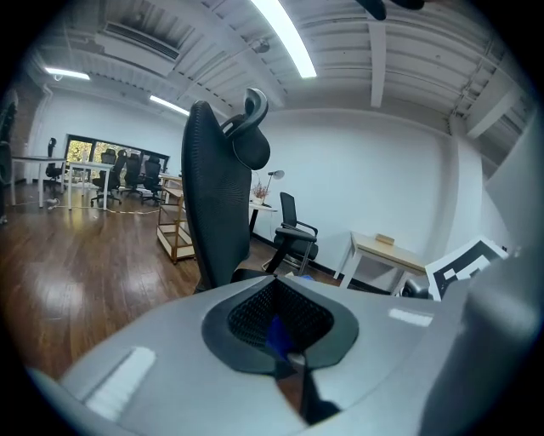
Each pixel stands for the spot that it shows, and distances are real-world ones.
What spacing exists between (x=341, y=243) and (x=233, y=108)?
409.0cm

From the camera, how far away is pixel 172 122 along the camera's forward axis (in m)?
2.985

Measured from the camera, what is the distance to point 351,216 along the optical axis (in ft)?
5.477

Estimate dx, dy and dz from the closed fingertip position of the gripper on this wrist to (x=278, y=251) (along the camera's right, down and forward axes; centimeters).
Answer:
(2.7, 16.5, 61.8)

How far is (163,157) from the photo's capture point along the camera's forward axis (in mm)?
3289

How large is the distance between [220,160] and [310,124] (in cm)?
235.5

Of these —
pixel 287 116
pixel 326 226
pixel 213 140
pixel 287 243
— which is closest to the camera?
pixel 213 140

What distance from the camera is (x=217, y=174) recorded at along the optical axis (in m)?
0.243

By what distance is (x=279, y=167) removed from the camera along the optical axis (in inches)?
90.05

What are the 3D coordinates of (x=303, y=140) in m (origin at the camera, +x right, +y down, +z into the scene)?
(0.532, -1.271, 2.030)

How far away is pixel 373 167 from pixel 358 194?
0.460 m

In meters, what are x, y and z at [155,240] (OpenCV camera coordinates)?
(-1.478, 0.338, 1.286)

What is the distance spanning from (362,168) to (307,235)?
1.585m

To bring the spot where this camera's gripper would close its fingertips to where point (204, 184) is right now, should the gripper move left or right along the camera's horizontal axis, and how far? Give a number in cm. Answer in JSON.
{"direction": "left", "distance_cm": 12.1}

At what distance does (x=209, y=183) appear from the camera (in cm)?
21.5

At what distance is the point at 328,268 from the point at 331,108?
265.2 cm

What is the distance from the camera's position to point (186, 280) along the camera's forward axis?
3.105 feet

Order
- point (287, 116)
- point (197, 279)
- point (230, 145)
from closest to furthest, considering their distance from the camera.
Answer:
point (230, 145)
point (197, 279)
point (287, 116)

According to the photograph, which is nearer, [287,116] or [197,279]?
[197,279]

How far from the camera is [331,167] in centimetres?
180.8

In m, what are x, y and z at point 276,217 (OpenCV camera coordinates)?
(0.077, 0.064, 2.306)

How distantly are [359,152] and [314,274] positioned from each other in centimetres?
192.2

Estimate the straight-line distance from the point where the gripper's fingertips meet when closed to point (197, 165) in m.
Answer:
0.185

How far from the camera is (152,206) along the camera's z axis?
2315mm

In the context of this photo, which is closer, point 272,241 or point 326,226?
point 326,226

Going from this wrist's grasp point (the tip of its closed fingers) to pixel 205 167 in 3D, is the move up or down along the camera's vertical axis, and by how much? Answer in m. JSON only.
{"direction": "up", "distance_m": 0.132}

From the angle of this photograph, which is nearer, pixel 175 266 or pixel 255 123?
pixel 255 123
